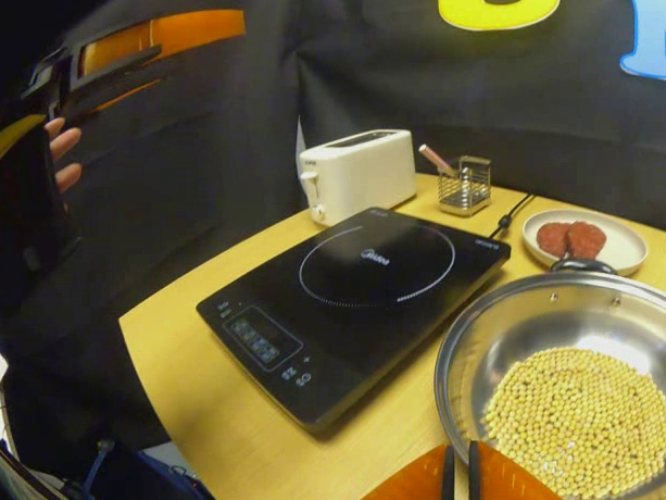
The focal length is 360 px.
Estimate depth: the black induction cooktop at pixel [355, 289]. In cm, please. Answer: Roughly 38.0 cm.
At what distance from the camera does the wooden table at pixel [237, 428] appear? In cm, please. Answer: Roughly 29.9 cm.
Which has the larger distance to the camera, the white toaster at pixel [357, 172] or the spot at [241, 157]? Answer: The spot at [241, 157].
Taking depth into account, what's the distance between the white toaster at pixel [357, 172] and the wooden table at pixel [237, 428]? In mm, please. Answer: Roughly 471 mm.
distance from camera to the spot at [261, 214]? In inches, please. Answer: Roughly 47.5 in.
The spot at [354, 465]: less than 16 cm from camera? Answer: No.
